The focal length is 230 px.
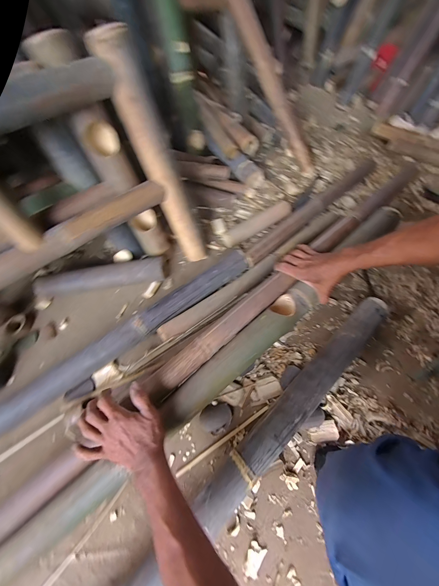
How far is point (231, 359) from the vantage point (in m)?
0.500

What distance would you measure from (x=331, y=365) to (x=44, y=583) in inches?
26.28

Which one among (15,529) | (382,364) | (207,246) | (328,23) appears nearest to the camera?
(15,529)

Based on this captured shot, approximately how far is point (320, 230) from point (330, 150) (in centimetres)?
48.1

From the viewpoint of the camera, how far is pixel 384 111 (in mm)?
981

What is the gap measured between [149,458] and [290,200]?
0.849 meters

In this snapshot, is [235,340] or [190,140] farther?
[190,140]

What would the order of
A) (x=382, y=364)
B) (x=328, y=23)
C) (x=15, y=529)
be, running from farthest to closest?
(x=328, y=23) → (x=382, y=364) → (x=15, y=529)

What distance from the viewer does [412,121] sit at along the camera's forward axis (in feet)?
3.101

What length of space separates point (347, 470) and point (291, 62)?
1941 millimetres

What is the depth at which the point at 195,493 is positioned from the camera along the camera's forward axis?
449 millimetres

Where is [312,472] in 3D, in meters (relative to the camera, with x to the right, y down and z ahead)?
(0.185, 0.356, 0.458)

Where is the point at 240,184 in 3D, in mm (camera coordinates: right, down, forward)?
(75, -387, 820)

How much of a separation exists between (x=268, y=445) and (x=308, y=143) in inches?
42.59

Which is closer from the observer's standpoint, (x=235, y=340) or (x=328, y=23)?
(x=235, y=340)

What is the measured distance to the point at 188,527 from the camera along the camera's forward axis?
31.2 centimetres

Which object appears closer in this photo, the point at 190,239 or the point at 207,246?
the point at 190,239

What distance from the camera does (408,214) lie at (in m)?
0.794

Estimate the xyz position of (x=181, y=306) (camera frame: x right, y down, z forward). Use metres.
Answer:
(-0.098, 0.034, 0.601)

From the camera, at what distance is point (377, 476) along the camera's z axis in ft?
0.544

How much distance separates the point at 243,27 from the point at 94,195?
2.296 ft

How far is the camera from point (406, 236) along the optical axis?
1.205 feet

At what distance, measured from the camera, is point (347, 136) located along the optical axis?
100.2cm
